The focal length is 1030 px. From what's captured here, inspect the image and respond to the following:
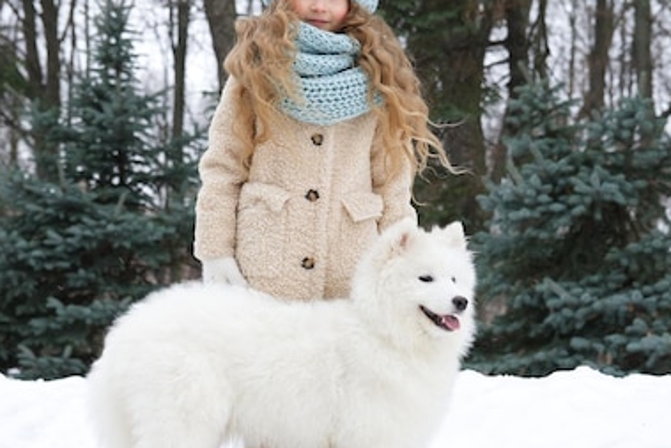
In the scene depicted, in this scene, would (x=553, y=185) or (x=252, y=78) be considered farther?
(x=553, y=185)

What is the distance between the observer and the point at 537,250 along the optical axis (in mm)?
8929

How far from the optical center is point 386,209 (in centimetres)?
456

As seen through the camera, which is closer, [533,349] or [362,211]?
[362,211]

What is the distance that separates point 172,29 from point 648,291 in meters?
18.3

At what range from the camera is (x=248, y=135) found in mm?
4384

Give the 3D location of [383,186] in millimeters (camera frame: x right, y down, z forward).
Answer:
(212, -165, 4570)

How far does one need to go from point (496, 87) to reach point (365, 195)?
973 centimetres

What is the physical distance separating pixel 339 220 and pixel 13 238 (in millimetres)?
5859

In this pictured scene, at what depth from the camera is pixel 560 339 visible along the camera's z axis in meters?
8.73

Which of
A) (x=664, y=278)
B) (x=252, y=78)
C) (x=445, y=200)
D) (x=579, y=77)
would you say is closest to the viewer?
(x=252, y=78)

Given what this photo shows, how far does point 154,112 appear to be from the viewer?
33.1 feet

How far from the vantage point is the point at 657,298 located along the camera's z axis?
8.36m

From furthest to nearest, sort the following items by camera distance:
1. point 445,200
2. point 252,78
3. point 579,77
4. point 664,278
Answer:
1. point 579,77
2. point 445,200
3. point 664,278
4. point 252,78

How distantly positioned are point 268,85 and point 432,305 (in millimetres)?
1197

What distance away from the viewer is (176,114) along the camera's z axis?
66.6 ft

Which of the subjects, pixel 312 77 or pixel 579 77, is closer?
pixel 312 77

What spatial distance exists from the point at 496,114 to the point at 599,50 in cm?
394

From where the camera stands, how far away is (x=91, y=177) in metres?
10.2

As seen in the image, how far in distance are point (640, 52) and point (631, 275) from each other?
1419 cm

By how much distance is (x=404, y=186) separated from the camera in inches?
180

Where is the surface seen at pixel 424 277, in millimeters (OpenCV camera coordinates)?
(332, 199, 3855)

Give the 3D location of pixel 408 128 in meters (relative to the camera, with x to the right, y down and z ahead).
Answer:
(0.31, -0.41, 4.47)
